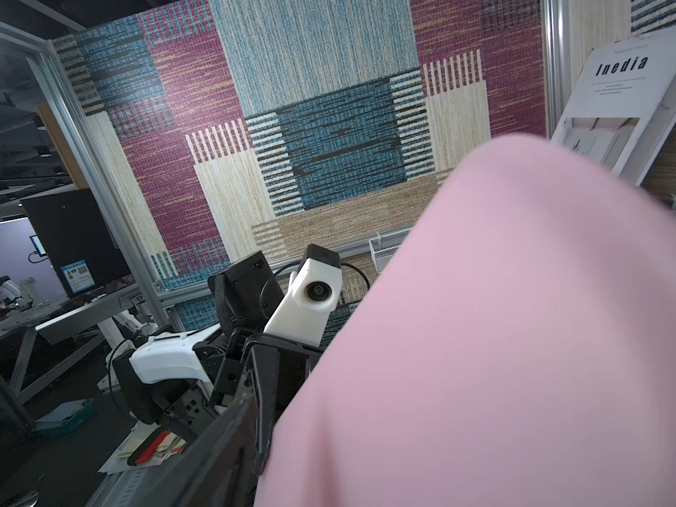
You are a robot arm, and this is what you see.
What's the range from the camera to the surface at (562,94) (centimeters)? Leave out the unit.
59.8
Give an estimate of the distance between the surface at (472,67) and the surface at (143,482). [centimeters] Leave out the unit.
119.0
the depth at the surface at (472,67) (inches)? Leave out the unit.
23.8
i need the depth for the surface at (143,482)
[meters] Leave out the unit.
0.723
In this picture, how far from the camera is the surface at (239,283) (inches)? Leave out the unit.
11.4
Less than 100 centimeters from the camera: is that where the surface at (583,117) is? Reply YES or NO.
YES
